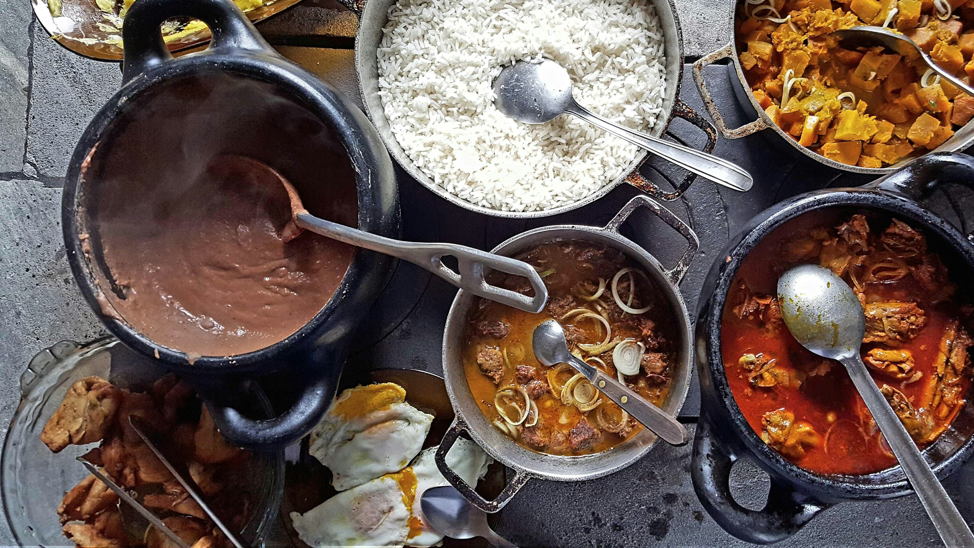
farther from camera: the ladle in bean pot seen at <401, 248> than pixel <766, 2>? No
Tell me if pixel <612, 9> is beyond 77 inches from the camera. No
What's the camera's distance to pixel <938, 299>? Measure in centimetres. 84.3 centimetres
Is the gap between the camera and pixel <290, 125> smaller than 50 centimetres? No
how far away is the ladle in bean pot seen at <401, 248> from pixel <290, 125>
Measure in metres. 0.170 metres
